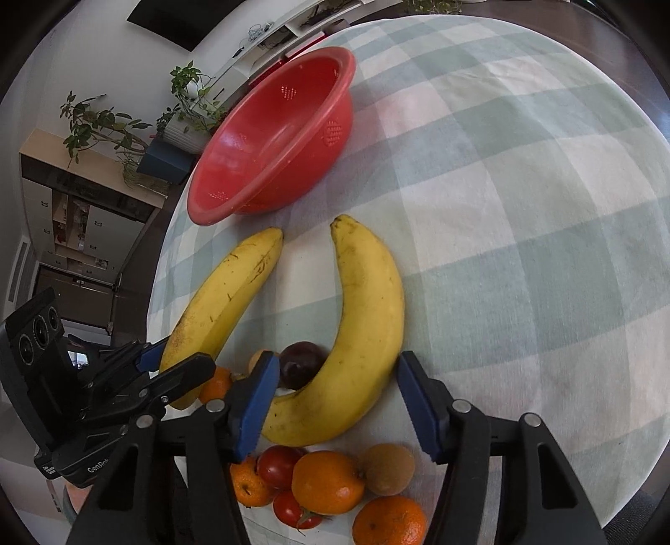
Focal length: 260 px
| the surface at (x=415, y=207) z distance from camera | 13.6 centimetres |
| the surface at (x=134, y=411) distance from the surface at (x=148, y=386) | 2.0 centimetres |
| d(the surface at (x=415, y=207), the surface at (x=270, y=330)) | 12.9 centimetres |
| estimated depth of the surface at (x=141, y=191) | 219.8 centimetres |
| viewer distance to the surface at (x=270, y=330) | 18.2 centimetres |
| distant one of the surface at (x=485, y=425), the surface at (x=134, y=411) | The surface at (x=134, y=411) |
